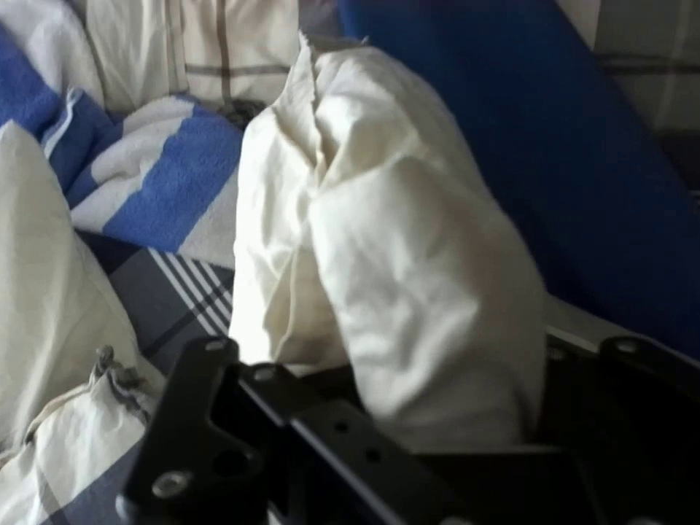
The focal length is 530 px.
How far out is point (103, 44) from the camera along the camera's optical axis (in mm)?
500

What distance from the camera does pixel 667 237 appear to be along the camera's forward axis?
574mm

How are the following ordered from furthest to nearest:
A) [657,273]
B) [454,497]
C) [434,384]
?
[657,273], [434,384], [454,497]

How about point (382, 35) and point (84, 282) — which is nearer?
point (84, 282)

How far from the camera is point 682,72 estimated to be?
54.9cm

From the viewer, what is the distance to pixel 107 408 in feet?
1.267

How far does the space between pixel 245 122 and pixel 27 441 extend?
0.345 m

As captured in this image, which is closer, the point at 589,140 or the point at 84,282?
the point at 84,282

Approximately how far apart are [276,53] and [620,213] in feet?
1.258

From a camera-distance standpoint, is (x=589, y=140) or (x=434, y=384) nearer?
(x=434, y=384)

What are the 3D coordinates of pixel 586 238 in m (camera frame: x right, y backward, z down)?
(0.246, -0.567, -0.025)

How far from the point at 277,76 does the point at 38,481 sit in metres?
0.398

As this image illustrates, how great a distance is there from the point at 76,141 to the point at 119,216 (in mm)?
86

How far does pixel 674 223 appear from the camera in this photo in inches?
22.51

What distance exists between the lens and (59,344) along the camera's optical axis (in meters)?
0.421

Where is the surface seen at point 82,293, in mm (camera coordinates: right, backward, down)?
(-223, -438, 26)

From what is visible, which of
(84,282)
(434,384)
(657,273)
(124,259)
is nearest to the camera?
(434,384)

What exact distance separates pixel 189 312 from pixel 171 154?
5.90 inches

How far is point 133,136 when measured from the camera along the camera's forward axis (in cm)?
50.7

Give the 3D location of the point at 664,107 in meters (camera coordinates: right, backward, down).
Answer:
(0.319, -0.558, -0.158)

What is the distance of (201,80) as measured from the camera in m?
0.522

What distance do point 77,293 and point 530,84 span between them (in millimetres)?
451

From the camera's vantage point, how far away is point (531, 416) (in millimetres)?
110
